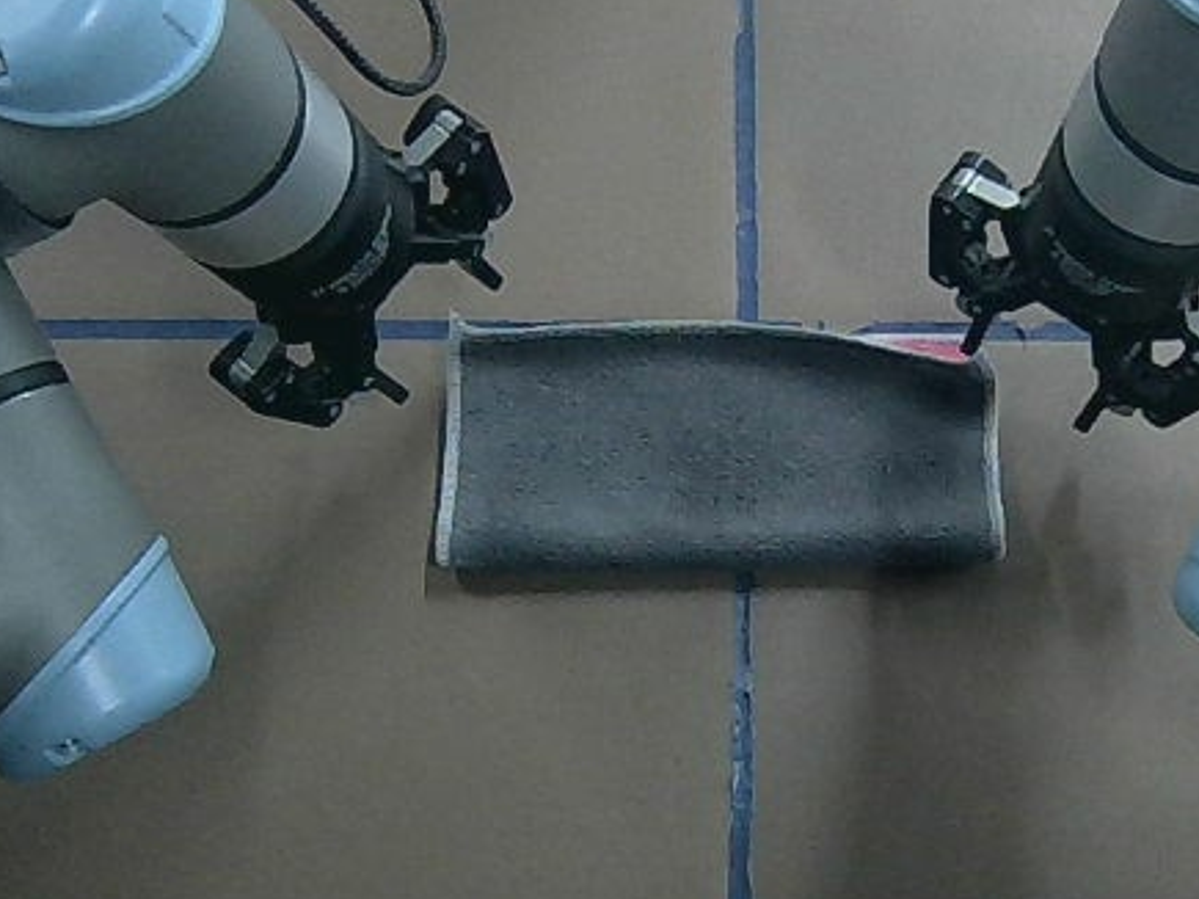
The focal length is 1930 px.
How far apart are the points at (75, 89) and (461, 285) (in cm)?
37.9
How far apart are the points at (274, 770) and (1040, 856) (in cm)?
32.8
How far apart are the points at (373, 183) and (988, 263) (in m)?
0.265
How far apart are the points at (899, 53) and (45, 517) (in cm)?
53.6
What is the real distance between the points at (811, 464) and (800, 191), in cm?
14.6
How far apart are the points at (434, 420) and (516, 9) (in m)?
0.229
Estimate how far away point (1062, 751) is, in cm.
82.7
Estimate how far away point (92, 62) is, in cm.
51.8
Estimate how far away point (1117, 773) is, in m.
0.824
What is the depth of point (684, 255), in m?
0.909
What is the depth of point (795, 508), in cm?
85.2
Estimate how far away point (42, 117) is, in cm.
53.5
